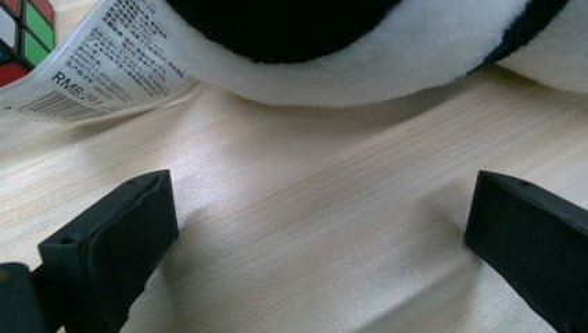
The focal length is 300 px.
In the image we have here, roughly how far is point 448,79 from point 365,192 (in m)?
0.04

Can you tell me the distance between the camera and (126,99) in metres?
0.10

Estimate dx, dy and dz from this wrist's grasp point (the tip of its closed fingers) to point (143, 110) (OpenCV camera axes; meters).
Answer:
(-0.069, -0.030, 0.005)

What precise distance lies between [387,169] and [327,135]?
0.03 m

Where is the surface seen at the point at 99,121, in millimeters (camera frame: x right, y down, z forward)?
(-76, -18, 117)

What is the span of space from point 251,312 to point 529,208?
0.08 metres

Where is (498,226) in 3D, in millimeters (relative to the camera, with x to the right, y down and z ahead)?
(51, 15, 74)

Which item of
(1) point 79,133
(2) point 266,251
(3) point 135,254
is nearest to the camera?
(3) point 135,254

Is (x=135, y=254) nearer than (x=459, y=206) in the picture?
Yes

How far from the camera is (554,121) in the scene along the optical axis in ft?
0.38

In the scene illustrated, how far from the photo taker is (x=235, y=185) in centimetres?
10.5

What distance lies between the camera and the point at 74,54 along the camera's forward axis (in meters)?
0.08

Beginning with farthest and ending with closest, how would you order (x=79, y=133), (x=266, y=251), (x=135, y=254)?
(x=79, y=133) > (x=266, y=251) > (x=135, y=254)

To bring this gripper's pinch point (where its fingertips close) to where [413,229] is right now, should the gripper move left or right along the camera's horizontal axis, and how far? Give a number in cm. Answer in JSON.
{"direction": "right", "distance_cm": 2.9}

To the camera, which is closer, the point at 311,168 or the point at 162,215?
the point at 162,215

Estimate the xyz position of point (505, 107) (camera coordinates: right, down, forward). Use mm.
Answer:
(84, -23, 118)

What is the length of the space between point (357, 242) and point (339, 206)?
1.3 centimetres

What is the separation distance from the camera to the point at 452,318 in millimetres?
86

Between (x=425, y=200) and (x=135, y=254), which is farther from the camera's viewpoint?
(x=425, y=200)

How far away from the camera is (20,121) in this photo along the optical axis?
11.8cm

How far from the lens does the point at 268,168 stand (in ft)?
0.35

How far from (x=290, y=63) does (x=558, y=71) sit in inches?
3.50

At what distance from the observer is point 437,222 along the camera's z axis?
98mm

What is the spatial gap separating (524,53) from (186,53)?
10.0 centimetres

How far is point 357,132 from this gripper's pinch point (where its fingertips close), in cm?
2.5

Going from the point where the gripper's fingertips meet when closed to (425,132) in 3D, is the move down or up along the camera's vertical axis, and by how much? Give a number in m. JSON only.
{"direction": "up", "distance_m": 0.020}

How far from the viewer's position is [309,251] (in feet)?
0.31
